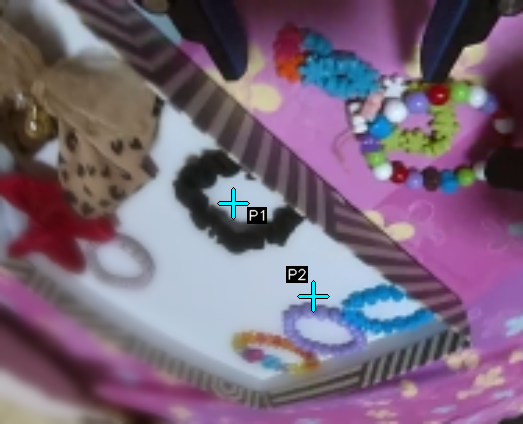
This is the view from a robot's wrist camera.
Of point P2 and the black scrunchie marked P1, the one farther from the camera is point P2.
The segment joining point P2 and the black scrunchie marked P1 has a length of 0.092 meters.
